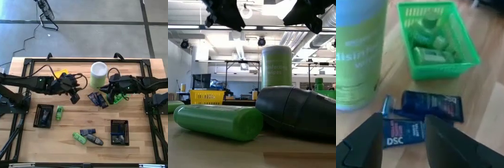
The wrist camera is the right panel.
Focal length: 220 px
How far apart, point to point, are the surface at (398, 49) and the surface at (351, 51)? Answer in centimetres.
21.2 centimetres.
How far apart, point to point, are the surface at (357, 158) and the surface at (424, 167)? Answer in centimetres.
27.9 centimetres.
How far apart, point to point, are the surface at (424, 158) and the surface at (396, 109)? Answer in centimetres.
8.6 centimetres.
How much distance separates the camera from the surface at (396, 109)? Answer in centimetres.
35.6 centimetres.
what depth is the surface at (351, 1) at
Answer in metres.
0.180 metres.
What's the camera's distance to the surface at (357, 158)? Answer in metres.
0.061 metres.
